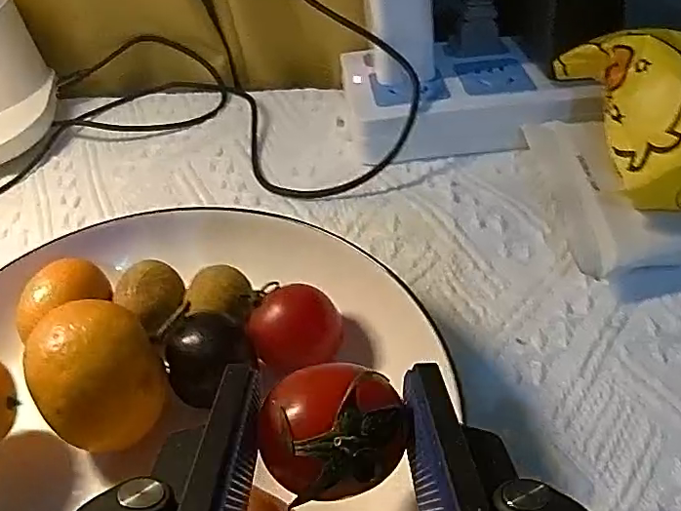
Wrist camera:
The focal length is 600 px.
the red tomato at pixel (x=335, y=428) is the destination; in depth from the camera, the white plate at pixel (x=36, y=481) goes closer
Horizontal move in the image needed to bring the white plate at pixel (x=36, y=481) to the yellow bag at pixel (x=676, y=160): right.
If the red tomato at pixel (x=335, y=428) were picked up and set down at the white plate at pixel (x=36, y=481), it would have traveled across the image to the left.
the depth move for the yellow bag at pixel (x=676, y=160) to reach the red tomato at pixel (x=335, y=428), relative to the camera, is closer
